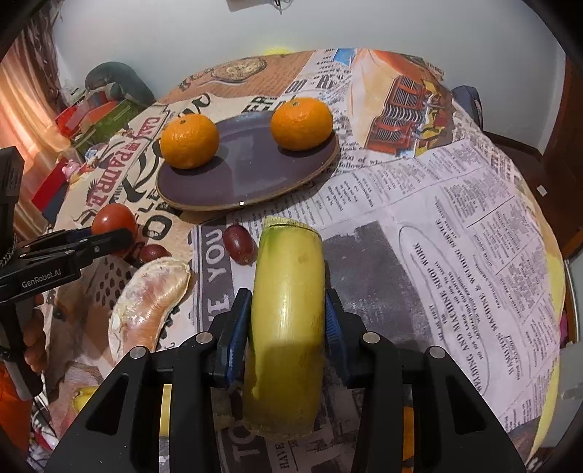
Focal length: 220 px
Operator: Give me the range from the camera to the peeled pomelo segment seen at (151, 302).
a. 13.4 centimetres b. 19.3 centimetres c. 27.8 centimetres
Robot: a. 13.4 centimetres
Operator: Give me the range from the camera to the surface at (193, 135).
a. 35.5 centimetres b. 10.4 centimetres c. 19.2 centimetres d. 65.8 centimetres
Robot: c. 19.2 centimetres
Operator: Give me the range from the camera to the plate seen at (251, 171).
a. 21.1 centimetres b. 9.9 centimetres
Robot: a. 21.1 centimetres
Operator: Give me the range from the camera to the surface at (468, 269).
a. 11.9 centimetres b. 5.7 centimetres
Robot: a. 11.9 centimetres
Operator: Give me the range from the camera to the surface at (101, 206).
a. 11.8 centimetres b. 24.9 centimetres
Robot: b. 24.9 centimetres
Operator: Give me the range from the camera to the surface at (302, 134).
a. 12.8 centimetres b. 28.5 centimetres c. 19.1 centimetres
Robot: c. 19.1 centimetres
